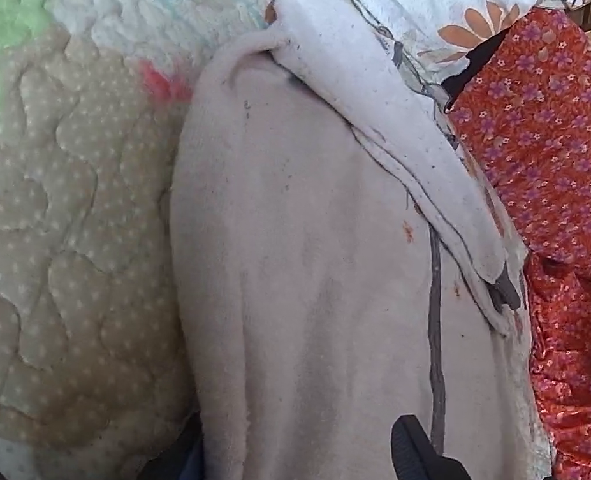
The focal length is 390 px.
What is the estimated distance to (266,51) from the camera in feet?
0.709

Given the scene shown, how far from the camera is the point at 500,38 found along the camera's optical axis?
0.516m

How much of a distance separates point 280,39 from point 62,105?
0.137m

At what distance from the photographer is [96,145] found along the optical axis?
0.366 feet

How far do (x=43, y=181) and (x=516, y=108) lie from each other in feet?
2.344

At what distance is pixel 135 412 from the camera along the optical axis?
98 millimetres

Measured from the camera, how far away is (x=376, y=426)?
0.165 meters

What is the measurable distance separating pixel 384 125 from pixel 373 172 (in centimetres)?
4.2

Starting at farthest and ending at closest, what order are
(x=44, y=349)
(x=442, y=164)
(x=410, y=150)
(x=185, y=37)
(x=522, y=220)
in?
(x=522, y=220) → (x=442, y=164) → (x=410, y=150) → (x=185, y=37) → (x=44, y=349)

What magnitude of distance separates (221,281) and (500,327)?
0.385 metres

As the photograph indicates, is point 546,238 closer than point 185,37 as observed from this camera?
No

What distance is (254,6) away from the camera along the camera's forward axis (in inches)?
9.99

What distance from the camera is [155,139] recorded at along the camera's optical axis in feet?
0.435

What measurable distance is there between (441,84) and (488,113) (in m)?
0.106

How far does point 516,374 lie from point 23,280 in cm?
59.9

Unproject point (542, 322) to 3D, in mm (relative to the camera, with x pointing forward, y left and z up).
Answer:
(661, -495, -142)

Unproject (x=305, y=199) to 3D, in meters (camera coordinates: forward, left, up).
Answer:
(0.185, -0.004, 0.019)

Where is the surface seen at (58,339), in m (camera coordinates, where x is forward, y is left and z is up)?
(0.089, 0.064, -0.023)

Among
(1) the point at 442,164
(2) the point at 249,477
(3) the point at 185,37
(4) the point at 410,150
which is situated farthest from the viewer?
(1) the point at 442,164

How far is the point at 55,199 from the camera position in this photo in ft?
0.317

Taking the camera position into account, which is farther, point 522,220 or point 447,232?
point 522,220

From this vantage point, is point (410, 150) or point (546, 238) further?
point (546, 238)

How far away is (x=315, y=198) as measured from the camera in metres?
0.192
